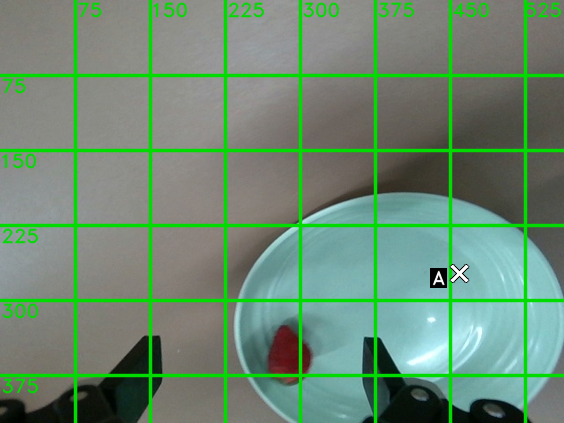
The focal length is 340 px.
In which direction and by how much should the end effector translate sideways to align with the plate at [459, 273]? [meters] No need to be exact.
0.12 to the right

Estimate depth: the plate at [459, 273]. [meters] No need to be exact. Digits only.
0.21

